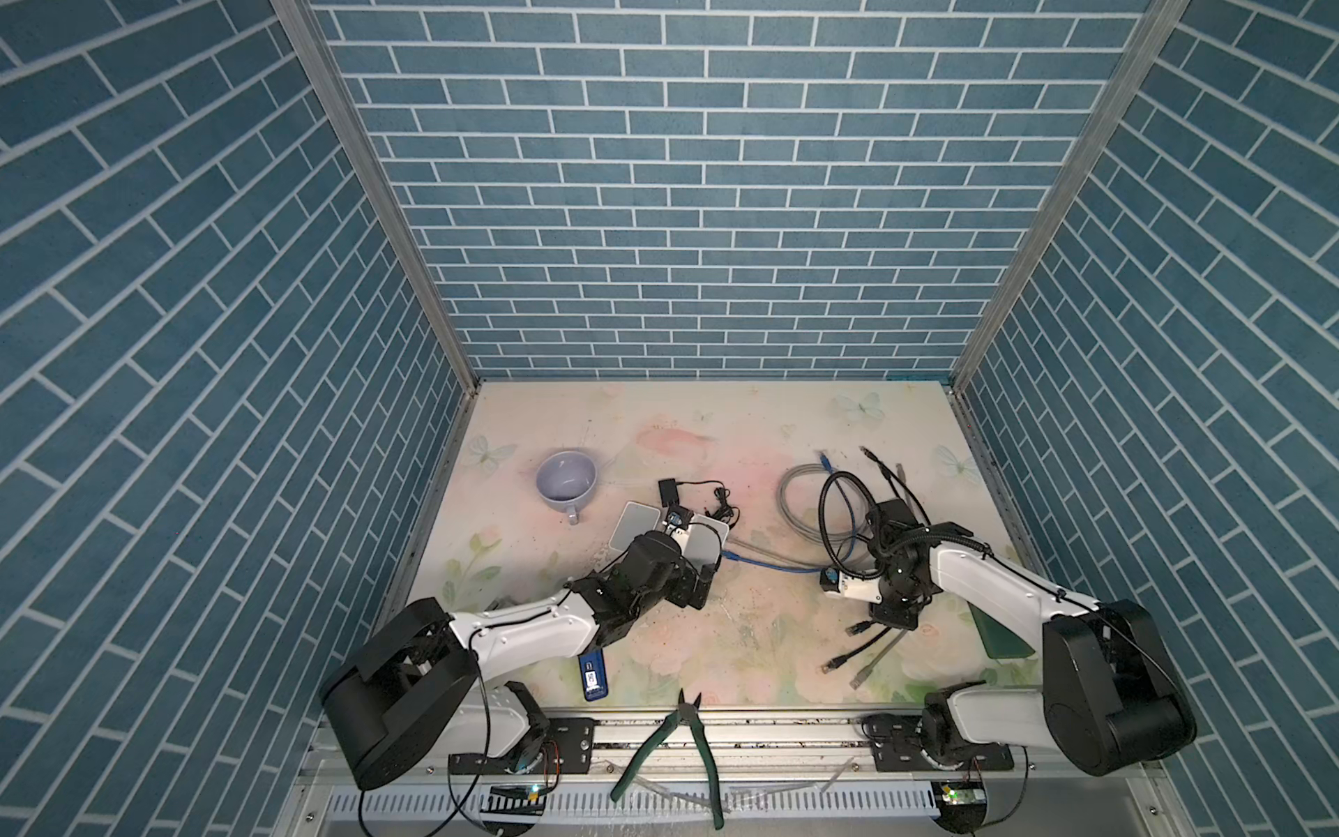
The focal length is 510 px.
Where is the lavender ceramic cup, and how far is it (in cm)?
(566, 480), 103.4 cm
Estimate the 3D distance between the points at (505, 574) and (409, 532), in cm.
25.7
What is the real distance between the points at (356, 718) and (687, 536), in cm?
45.1
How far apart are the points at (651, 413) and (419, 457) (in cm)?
49.0
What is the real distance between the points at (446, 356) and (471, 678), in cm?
91.7
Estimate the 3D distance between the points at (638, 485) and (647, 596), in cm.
37.2
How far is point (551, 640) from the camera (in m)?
0.556
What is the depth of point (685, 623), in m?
0.872
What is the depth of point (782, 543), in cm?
97.4
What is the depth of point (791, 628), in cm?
86.7
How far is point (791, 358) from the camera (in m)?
1.234
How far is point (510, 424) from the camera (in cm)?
114.9
